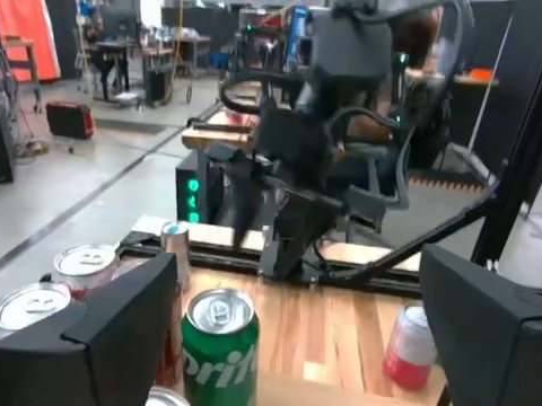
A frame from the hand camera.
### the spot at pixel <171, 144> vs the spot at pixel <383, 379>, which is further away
The spot at pixel <171, 144>

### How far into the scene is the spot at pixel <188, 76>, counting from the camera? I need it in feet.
19.1 ft

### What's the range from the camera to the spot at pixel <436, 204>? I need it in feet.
10.3 ft

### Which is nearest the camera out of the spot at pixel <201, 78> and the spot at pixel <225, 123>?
The spot at pixel <225, 123>

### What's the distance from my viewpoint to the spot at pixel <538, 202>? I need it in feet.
11.8 ft

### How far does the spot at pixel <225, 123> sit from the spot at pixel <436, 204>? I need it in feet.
6.7 ft

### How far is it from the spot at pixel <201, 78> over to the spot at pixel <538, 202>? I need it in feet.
15.3 ft

